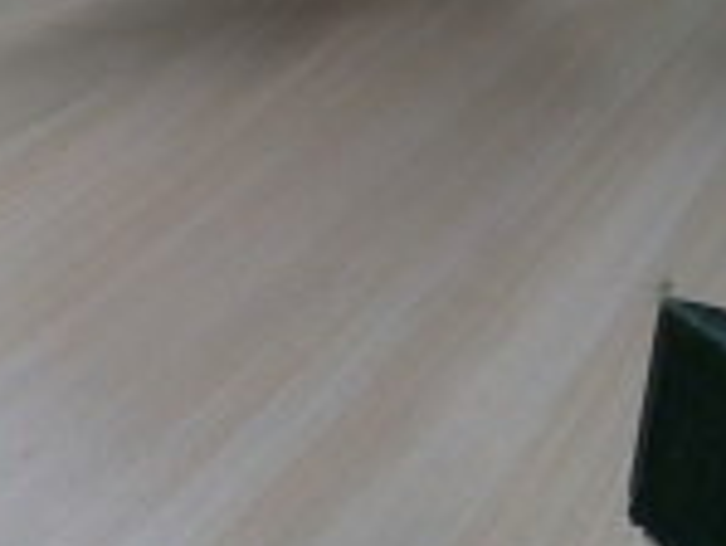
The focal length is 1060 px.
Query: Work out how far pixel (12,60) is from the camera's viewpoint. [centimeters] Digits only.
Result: 24.1
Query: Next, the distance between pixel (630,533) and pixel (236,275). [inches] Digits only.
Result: 3.5
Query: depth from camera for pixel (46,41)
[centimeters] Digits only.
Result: 24.9
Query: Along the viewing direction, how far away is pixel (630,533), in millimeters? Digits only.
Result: 195
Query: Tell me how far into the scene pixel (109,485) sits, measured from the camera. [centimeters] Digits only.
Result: 17.3
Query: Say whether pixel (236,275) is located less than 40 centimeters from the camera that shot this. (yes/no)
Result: yes
